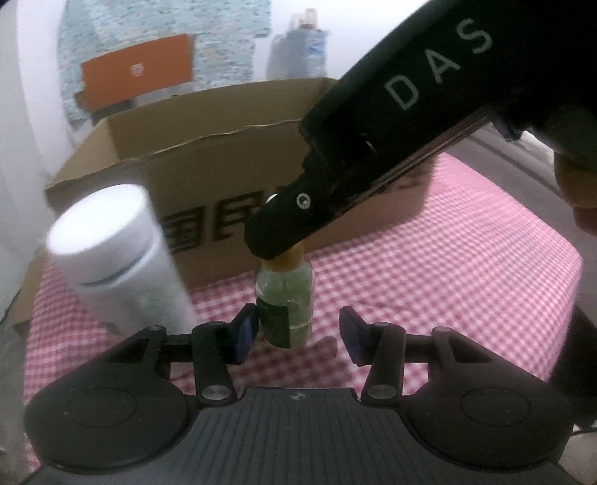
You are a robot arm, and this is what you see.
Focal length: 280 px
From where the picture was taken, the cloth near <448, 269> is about 21.0 cm away.
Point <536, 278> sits 19.9 cm from the camera.
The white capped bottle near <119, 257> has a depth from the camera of 8.5 cm.
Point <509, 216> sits 27.9 cm from the camera.
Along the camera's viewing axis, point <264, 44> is 139.7 cm out.
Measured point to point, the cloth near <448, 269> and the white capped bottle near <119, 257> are 22.7 cm apart.
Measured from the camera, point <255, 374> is 14.7 cm away.
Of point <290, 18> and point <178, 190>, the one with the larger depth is point <290, 18>.
